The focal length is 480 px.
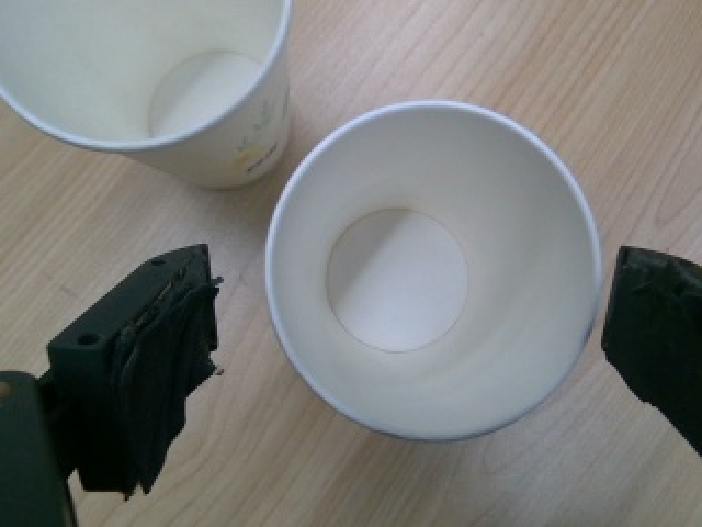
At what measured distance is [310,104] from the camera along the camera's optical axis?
0.19 metres

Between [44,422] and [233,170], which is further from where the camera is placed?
[233,170]

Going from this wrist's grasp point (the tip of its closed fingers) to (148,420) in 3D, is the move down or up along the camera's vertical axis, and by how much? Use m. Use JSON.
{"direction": "down", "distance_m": 0.022}

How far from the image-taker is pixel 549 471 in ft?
0.57

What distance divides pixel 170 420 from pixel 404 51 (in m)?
0.16

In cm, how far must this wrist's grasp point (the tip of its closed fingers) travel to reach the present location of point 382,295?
6.9

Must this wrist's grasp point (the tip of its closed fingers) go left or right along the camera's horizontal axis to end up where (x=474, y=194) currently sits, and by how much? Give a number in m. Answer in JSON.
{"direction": "right", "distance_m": 0.025}

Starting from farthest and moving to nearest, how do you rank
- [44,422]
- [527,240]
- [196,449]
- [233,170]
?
[196,449] > [233,170] > [527,240] > [44,422]

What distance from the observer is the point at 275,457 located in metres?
0.17

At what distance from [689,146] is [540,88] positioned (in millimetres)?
63

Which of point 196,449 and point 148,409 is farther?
point 196,449

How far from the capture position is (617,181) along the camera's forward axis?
18.3cm

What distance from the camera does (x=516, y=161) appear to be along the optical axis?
0.11m

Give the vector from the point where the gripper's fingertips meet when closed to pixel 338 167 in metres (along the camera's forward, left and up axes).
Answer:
(0.007, 0.015, 0.026)

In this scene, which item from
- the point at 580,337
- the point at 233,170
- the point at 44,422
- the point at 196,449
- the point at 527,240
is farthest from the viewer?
the point at 196,449

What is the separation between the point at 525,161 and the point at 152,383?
89mm

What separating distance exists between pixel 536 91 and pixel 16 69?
0.17m

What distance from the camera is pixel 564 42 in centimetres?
18.7

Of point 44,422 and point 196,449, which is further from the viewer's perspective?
point 196,449

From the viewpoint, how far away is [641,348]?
0.09m

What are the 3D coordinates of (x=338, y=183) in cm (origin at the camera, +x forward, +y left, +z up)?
(12.9, 0.3, 2.2)

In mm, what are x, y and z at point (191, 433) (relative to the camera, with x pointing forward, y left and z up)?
(176, 58, -62)

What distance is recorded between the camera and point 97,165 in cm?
18.4

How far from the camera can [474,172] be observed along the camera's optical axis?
12.9cm

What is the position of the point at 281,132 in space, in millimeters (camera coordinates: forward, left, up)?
(162, 23, 44)

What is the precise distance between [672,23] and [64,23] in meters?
0.22

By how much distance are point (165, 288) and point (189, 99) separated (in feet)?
0.42
